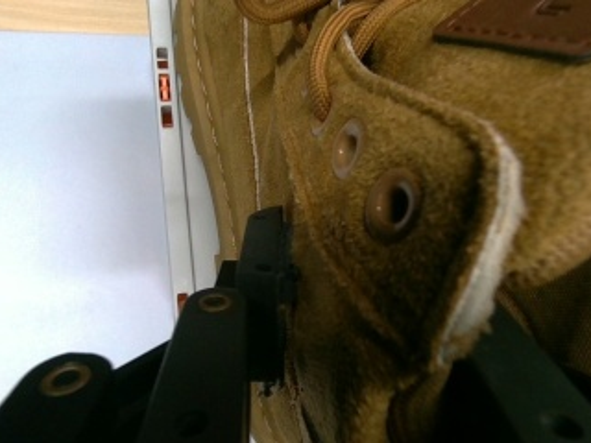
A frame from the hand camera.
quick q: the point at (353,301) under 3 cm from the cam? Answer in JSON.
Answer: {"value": false}
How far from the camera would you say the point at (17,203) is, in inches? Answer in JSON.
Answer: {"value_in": 12.0}
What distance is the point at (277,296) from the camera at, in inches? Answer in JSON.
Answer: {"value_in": 3.1}
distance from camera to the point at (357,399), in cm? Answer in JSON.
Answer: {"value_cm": 6.2}
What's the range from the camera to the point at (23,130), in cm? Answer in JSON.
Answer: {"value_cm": 30.8}
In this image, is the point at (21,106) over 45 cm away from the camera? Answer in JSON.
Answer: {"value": false}
